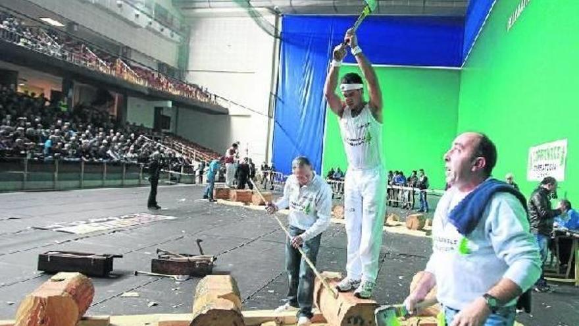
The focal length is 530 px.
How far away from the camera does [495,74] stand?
16500mm

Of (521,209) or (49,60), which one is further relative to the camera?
(49,60)

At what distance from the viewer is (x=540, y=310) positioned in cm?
622

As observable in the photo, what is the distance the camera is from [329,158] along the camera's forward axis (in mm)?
30219

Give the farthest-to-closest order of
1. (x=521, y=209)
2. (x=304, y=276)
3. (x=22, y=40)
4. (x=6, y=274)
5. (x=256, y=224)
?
(x=22, y=40) > (x=256, y=224) > (x=6, y=274) > (x=304, y=276) > (x=521, y=209)

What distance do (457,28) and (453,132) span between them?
5465 mm

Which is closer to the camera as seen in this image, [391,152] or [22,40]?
[22,40]

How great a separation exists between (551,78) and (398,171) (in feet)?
52.7

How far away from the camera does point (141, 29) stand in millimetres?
35656

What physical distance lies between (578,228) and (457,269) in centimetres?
718

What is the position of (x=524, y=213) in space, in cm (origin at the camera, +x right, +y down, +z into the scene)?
(97, 21, 218)

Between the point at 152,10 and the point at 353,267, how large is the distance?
3452cm

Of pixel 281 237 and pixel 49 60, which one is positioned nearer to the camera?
pixel 281 237

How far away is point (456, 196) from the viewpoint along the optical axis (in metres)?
2.44

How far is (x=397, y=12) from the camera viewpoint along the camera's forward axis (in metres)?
28.4

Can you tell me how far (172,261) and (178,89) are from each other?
3006 cm

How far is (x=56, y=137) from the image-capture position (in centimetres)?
1886

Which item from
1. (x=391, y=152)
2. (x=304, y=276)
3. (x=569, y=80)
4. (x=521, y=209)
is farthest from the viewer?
(x=391, y=152)

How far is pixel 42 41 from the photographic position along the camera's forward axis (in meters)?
24.6

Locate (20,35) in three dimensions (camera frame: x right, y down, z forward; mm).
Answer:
(-11363, -5397, 22469)

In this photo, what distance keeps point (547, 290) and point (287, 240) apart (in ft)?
14.8

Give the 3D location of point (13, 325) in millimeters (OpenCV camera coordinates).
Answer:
(-1974, 1162, 3801)

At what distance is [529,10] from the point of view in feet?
41.3
